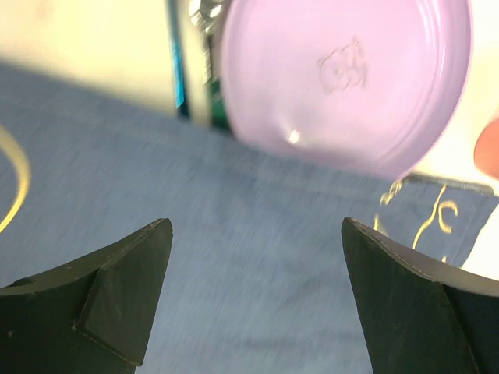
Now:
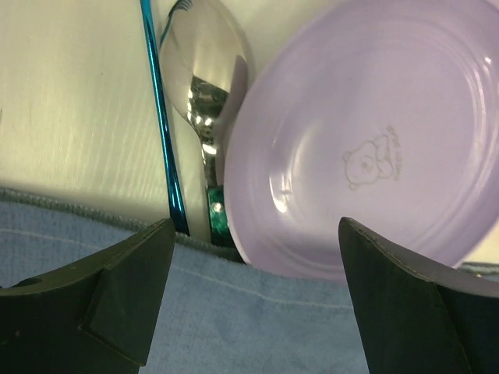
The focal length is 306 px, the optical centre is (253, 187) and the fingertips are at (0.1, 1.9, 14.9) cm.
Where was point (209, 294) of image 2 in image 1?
[209, 179]
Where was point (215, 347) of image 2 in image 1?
[216, 239]
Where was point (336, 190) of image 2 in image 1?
[314, 94]
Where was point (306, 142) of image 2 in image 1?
[285, 47]
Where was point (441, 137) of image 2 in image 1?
[399, 51]
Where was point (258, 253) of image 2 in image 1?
[252, 132]
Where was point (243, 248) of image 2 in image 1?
[239, 126]
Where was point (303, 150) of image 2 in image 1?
[283, 54]
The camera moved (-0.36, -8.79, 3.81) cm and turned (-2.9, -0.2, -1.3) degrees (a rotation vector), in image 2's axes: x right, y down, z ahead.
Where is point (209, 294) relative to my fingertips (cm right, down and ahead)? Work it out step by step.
Match in image 1: (209, 179)
Lens distortion: small
Corrected for the turn = (209, 179) rotated by (2.9, 0.2, 1.3) degrees = (210, 162)
Shift in y = 162 - 294 = -132 px
Pixels from centre = 162 - 187 = -25 px
Depth = (focal length * move down - pixels from centre * move ahead) / shift = (306 * (-8.79) - (-25) * 3.81) / (-132) = (-2689.74 - (-95.25)) / (-132) = -2594.49 / (-132) = 19.7 cm
Right of the camera = (x - centre x) * depth / focal length = (209 - 253) * 19.7 / 306 = -2.8 cm
Down from the camera = (y - centre y) * depth / focal length = (294 - 187) * 19.7 / 306 = 6.9 cm
Offset = (right, down, depth) - fingertips = (-2.8, 6.9, 19.7) - (0.1, 1.9, 14.9) = (-2.9, 5.0, 4.8) cm
If I closed now, would that point be between the fingertips? no
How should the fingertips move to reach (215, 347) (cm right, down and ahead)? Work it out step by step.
Match in image 1: (216, 239)
Lens distortion: small
Corrected for the turn = (216, 239) rotated by (2.9, 0.2, 1.3) degrees = (216, 222)
Shift in y = 222 - 347 = -125 px
Pixels from centre = 222 - 187 = 35 px
Depth = (focal length * move down - pixels from centre * move ahead) / shift = (306 * (-8.79) - 35 * 3.81) / (-125) = (-2689.74 - 133.35) / (-125) = -2823.09 / (-125) = 22.6 cm
Right of the camera = (x - centre x) * depth / focal length = (215 - 253) * 22.6 / 306 = -2.8 cm
Down from the camera = (y - centre y) * depth / focal length = (347 - 187) * 22.6 / 306 = 11.8 cm
Offset = (right, down, depth) - fingertips = (-2.8, 11.8, 22.6) - (0.1, 1.9, 14.9) = (-2.9, 9.9, 7.7) cm
If I closed now, would that point be between the fingertips? no
